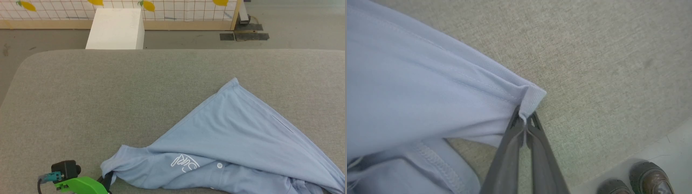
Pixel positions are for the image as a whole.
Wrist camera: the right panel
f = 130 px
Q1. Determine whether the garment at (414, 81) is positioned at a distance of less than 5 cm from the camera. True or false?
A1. False

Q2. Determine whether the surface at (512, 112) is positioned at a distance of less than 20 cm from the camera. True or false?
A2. True

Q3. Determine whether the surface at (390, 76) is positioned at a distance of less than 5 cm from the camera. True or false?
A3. False

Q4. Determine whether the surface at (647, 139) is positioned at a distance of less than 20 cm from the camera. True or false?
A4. True

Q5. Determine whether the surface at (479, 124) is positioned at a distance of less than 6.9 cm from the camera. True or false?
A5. False

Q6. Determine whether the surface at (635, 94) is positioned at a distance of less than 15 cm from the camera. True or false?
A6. True

